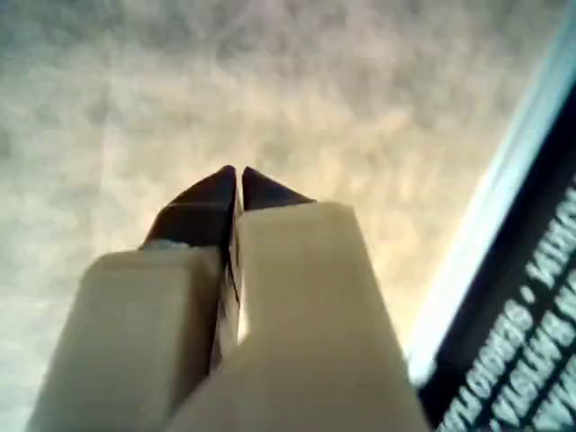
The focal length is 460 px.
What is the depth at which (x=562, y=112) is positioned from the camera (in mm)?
480
